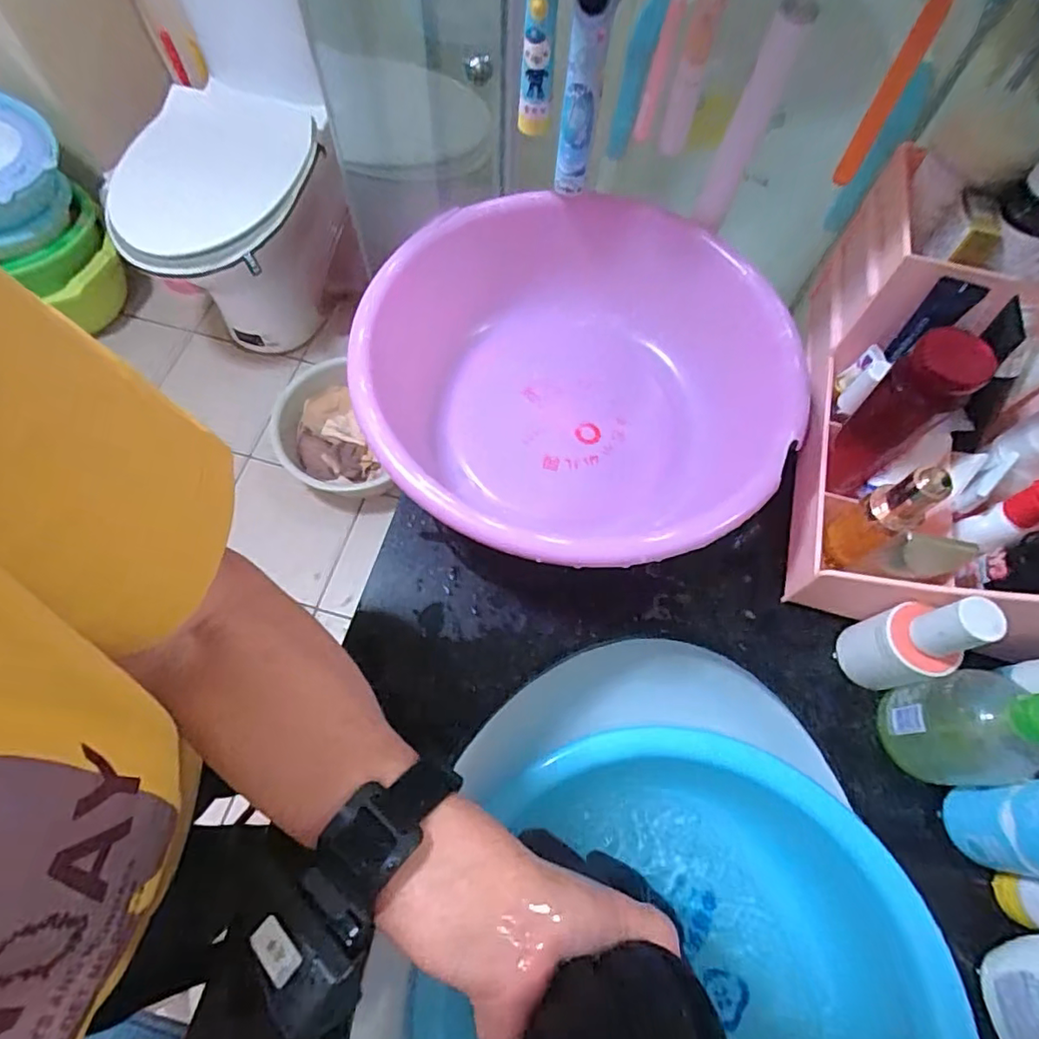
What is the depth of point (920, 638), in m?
0.380
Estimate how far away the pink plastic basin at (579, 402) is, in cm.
47.6
